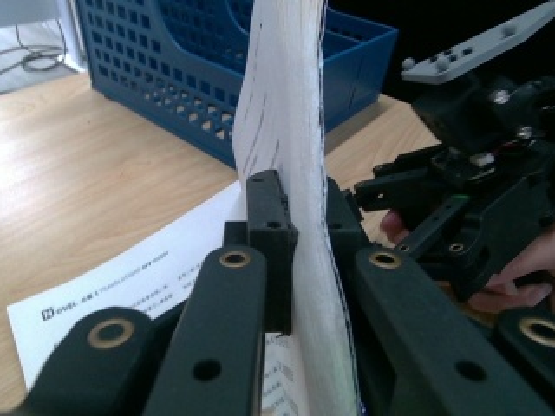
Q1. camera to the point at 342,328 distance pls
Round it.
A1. 7 centimeters

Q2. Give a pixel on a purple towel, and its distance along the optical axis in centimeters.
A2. can't see any purple towel

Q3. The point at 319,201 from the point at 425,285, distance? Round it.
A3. 3 centimeters

